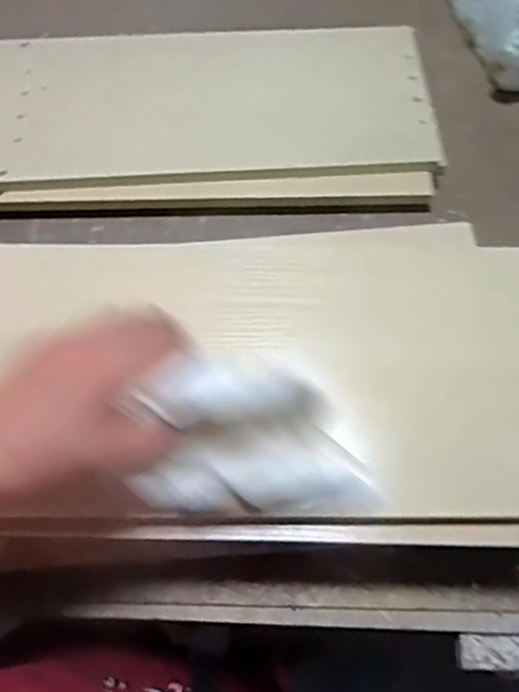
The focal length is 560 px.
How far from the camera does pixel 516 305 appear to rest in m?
0.398

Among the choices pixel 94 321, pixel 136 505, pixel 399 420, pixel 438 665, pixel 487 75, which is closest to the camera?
pixel 94 321

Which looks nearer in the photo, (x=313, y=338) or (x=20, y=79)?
(x=313, y=338)

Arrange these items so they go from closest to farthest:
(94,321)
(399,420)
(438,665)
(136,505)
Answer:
(94,321) < (136,505) < (399,420) < (438,665)

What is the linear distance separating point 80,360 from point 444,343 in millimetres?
259

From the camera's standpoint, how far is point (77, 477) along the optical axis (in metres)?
0.285

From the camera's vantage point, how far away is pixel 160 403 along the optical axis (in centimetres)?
27.5

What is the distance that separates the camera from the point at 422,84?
59.6 centimetres

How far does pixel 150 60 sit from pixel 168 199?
163 millimetres

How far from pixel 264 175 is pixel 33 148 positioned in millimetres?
233

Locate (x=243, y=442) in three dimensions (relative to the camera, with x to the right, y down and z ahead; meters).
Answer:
(-0.008, 0.052, 0.305)

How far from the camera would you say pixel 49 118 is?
1.949ft

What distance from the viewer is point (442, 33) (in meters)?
0.674

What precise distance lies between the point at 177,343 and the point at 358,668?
1.228m

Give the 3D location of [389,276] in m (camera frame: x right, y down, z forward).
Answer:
(0.098, -0.052, 0.420)

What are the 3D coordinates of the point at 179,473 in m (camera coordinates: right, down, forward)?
(-0.041, 0.067, 0.297)

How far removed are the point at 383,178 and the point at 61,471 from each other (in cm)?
42.3

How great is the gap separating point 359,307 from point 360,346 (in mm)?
30

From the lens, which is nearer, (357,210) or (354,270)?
(354,270)

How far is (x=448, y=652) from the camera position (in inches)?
46.34

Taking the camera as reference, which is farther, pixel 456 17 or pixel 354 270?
pixel 456 17

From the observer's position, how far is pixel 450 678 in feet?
3.791

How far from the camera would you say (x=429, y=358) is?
0.417 m
